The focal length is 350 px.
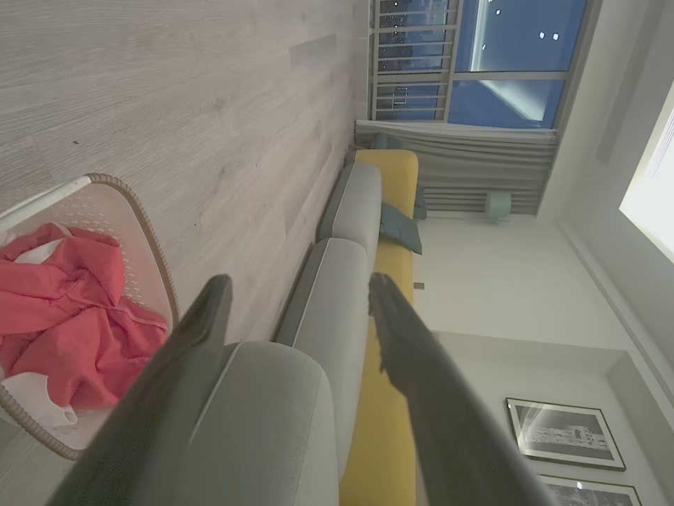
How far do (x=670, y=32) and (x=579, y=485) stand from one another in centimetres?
370.7

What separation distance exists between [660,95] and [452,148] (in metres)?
1.835

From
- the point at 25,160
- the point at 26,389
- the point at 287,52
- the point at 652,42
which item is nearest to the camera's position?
the point at 26,389

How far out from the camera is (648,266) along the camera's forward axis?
3.129 m

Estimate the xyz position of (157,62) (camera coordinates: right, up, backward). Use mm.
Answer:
(-357, 379, -641)

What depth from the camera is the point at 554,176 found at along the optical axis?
412.3cm

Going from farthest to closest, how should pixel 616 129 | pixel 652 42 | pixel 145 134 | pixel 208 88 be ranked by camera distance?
pixel 616 129
pixel 652 42
pixel 208 88
pixel 145 134

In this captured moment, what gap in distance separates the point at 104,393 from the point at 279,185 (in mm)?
1146

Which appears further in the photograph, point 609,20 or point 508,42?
point 508,42

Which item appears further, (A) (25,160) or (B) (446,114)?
(B) (446,114)

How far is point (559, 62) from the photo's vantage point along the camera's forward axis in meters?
3.731

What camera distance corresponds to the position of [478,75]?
3.885 meters

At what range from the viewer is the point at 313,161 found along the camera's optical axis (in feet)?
6.735

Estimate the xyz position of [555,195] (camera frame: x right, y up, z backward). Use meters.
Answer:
(2.606, 0.697, -4.254)

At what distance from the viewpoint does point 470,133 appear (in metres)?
3.953

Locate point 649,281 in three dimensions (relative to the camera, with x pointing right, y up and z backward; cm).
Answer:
(270.1, -24.6, -308.7)

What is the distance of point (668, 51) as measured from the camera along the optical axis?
2971mm

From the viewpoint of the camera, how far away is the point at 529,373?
293.4 cm

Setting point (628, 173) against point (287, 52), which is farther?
point (628, 173)

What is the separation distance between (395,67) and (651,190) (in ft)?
9.173

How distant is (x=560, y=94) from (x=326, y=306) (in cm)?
397.5

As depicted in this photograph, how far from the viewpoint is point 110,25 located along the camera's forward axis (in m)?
0.517

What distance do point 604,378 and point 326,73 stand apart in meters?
3.224
